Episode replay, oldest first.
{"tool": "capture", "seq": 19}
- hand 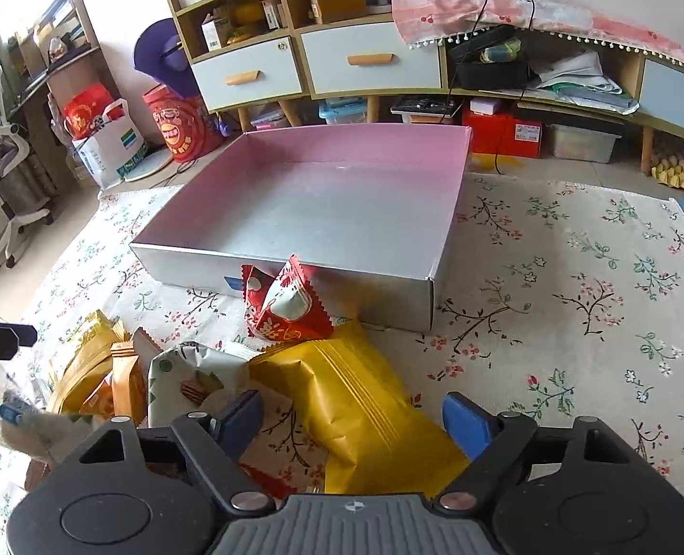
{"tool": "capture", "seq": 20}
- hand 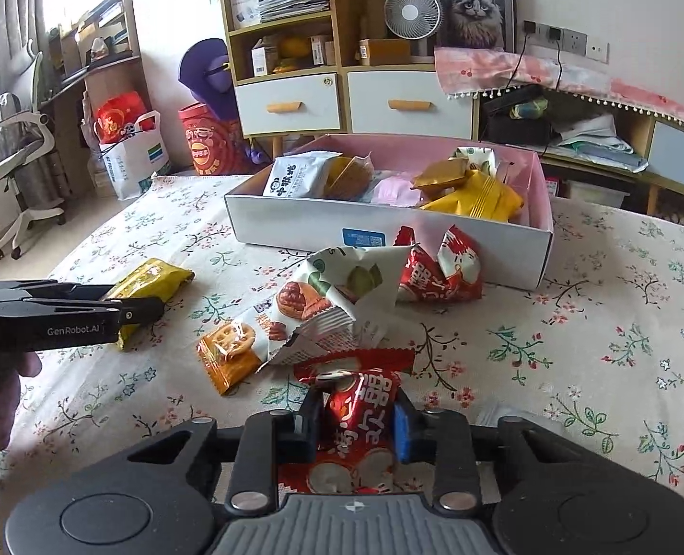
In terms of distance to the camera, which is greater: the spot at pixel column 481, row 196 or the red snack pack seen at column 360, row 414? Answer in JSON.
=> {"value": "spot at pixel column 481, row 196"}
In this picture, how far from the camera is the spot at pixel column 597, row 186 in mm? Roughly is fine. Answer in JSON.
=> {"value_mm": 845}
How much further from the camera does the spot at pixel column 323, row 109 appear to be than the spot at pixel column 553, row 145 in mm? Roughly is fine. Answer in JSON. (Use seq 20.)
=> {"value_mm": 188}
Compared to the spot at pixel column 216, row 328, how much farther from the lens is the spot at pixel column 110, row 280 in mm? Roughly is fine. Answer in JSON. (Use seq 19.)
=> {"value_mm": 81}
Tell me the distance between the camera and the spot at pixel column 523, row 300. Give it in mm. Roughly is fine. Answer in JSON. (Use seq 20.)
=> {"value_mm": 211}
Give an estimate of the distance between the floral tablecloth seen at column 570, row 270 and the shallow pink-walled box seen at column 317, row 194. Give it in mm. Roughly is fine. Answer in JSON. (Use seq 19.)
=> {"value_mm": 228}
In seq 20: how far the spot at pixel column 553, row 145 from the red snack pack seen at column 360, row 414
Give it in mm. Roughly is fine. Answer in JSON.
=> {"value_mm": 1021}
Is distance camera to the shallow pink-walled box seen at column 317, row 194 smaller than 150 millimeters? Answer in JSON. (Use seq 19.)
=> {"value": false}
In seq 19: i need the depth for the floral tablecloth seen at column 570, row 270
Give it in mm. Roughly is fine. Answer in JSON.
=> {"value_mm": 216}
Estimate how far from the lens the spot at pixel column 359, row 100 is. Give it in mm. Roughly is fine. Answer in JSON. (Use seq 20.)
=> {"value_mm": 964}
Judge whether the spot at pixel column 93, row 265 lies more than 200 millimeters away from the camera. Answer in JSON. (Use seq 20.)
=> {"value": true}
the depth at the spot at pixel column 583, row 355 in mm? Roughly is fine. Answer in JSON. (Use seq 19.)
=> {"value_mm": 172}
